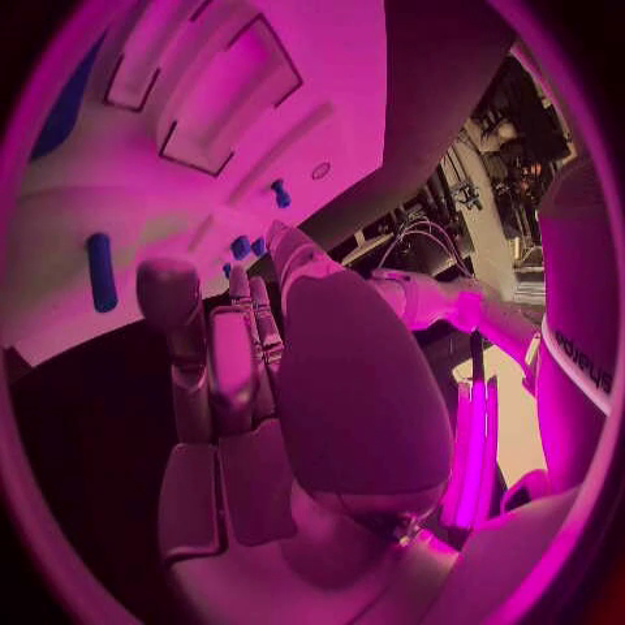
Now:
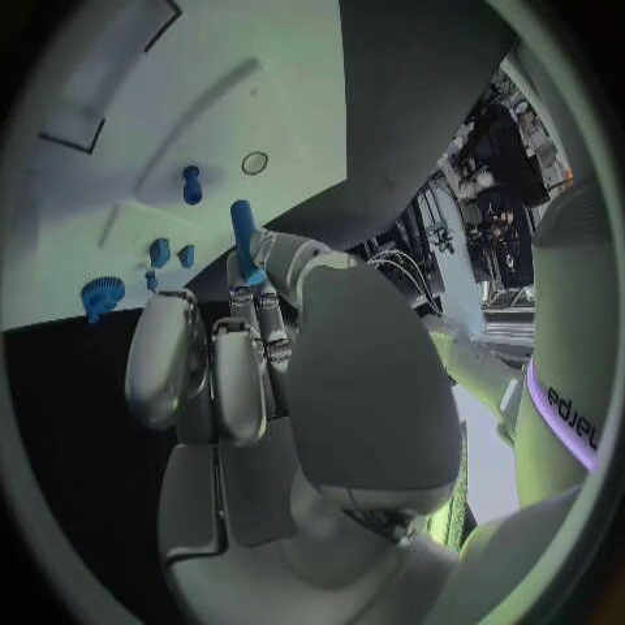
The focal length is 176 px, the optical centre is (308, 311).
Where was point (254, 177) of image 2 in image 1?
[319, 180]
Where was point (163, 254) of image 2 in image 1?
[246, 249]
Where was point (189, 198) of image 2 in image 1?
[282, 204]
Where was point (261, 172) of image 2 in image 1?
[324, 176]
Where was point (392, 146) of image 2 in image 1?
[417, 136]
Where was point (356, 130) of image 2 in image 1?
[390, 133]
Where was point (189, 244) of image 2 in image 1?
[260, 237]
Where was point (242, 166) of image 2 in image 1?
[312, 174]
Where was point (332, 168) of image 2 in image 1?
[371, 162]
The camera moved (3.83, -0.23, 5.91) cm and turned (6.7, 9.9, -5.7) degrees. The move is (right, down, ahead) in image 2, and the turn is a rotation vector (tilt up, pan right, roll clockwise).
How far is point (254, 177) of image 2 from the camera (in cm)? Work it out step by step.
Match in image 1: (319, 180)
Lens distortion: too large to triangulate
Depth by eye ≈ 13.9 cm
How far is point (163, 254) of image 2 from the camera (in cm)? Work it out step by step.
Match in image 1: (246, 249)
Lens distortion: too large to triangulate
Depth by eye ≈ 13.4 cm
